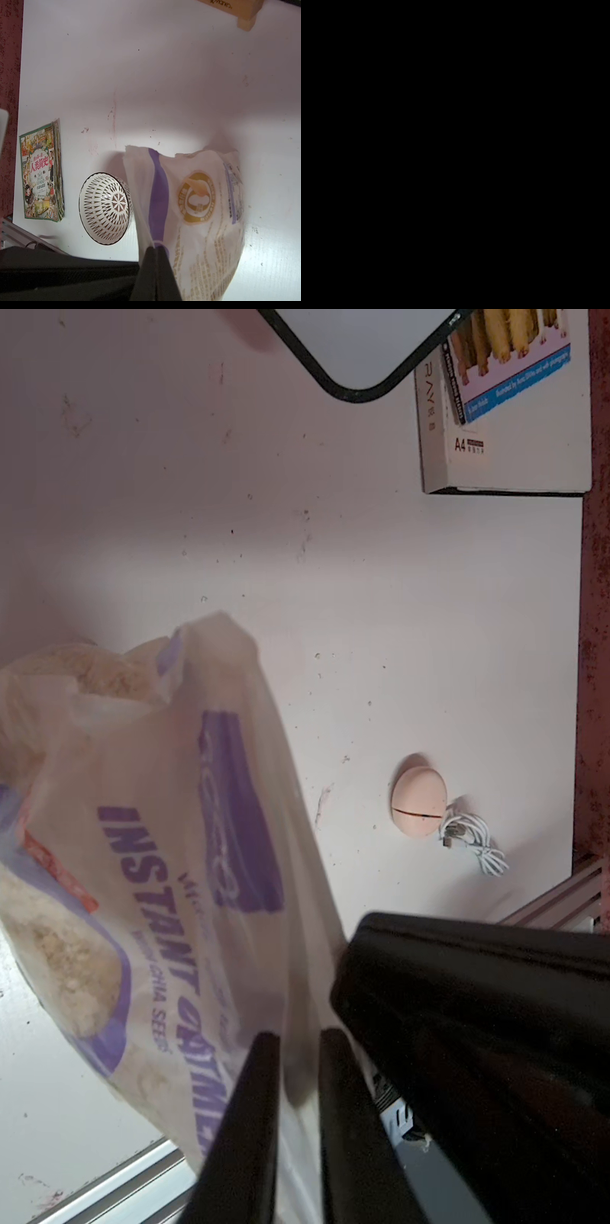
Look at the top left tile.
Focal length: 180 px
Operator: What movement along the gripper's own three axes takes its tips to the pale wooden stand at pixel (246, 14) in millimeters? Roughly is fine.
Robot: 109 mm to the right, 132 mm up and 197 mm forward from the fingertips.
